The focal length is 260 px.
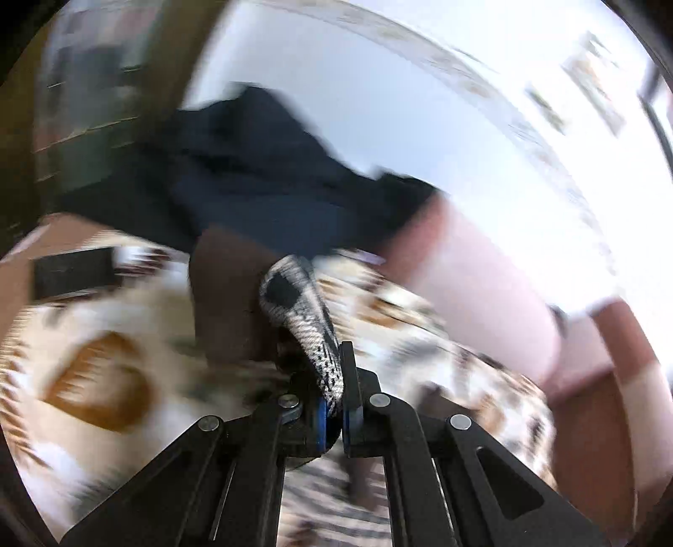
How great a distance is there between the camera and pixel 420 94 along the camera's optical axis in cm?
58.6

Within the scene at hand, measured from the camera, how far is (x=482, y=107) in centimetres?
54.4

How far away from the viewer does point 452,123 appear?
1.986ft

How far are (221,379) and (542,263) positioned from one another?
101.7 centimetres

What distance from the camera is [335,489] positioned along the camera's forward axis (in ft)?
0.806

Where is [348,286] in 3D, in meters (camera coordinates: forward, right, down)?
(0.487, 0.025, 0.011)

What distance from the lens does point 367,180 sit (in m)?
0.598

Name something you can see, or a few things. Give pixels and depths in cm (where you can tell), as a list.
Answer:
- black phone (74, 272)
- dark navy garment (269, 177): 35.6 cm
- checked garment (303, 312)

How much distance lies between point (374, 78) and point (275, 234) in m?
0.633

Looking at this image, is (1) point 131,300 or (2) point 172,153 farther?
(2) point 172,153

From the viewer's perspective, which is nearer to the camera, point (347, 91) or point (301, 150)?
point (301, 150)

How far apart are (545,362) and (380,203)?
748 mm

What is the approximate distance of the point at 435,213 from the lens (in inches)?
23.25

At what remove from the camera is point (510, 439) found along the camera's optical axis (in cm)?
46.6

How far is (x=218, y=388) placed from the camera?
25.9 cm

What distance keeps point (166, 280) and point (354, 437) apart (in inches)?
13.46

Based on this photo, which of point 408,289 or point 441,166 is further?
point 441,166

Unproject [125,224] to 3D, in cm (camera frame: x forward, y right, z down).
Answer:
(30.0, -32.9, -8.8)
